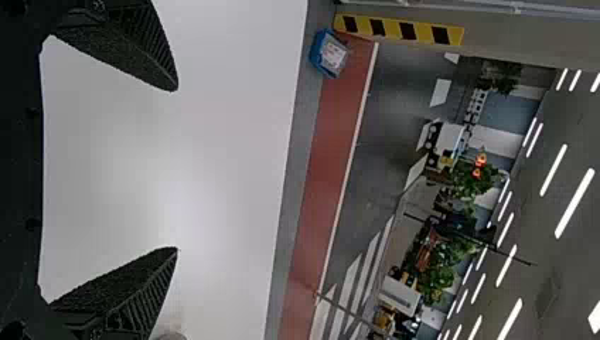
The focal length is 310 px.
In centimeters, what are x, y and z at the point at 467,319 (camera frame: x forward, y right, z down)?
(957.3, 528.2, 475.2)

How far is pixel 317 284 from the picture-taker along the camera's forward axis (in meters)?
3.587

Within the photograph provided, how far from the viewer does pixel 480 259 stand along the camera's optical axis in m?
10.282

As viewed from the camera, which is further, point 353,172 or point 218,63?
point 353,172

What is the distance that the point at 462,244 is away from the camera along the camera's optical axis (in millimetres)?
10209

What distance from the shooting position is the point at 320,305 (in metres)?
3.890

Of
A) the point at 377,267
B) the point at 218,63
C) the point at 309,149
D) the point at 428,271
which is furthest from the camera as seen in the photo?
the point at 428,271

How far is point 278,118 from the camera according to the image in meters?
0.455

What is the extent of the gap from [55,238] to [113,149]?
84 millimetres

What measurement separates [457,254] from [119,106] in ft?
38.316

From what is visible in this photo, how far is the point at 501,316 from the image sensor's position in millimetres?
6469

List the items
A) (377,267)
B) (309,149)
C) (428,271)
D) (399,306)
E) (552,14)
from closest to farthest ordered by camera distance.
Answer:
(552,14)
(309,149)
(377,267)
(399,306)
(428,271)

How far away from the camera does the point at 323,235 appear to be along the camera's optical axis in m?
3.214

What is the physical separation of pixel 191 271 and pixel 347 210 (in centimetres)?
328.9

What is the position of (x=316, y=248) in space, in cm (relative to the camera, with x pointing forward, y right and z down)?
(314.4, 16.5, 81.8)

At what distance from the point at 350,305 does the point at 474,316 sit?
18.206ft

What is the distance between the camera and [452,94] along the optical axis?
753.7 centimetres

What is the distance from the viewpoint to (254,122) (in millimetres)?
413

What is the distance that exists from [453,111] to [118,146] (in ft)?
30.954

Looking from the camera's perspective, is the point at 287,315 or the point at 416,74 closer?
the point at 287,315

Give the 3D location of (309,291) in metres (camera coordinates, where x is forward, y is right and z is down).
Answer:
(3.429, 0.101, 1.371)

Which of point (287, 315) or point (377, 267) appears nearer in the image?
point (287, 315)

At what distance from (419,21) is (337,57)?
50.6 cm
